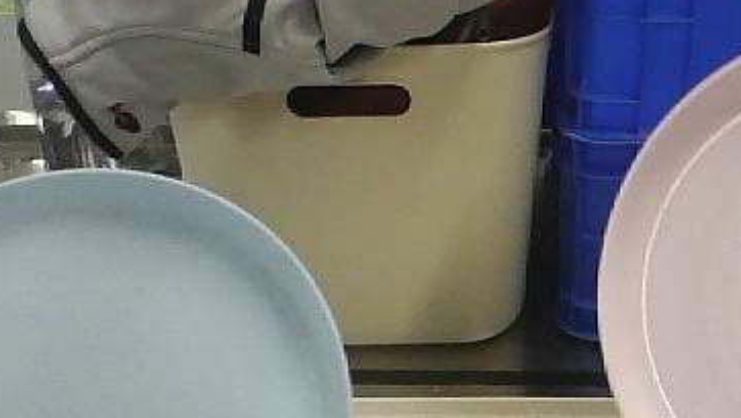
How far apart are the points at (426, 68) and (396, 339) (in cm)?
20.4
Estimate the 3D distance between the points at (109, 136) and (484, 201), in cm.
23.6
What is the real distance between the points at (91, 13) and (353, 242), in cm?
22.9
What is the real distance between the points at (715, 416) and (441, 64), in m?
0.327
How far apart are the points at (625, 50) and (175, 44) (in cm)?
27.0
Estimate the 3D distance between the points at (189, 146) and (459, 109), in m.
0.177
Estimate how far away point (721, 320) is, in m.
0.351
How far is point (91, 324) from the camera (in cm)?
35.9
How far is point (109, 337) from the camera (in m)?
0.358
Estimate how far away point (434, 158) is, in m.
0.647
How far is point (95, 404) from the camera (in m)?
0.350
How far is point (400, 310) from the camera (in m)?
0.696
